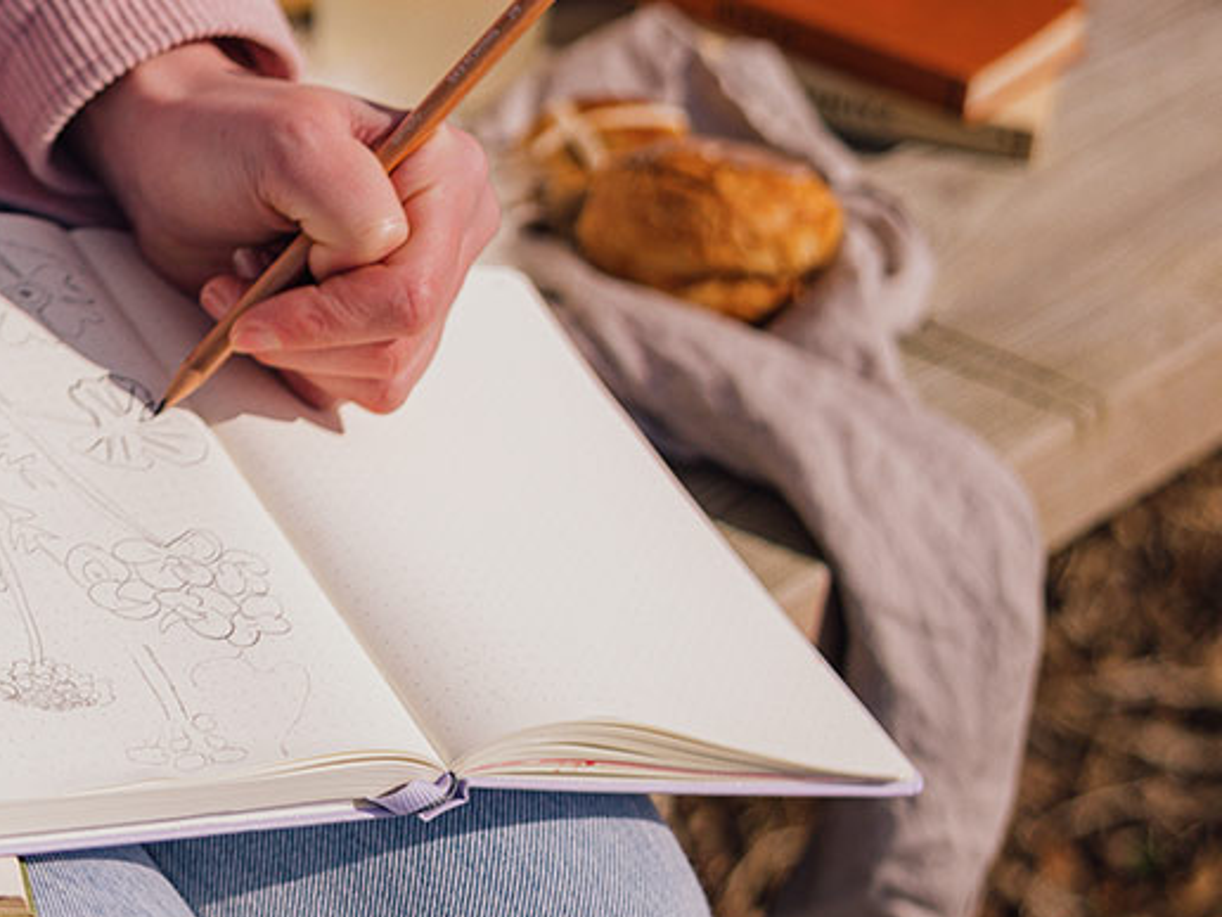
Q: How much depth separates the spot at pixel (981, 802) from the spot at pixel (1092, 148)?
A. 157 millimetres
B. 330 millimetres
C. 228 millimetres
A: C. 228 millimetres
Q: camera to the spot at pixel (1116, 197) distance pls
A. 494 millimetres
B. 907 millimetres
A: B. 907 millimetres
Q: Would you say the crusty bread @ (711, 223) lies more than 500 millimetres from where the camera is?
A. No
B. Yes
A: B. Yes
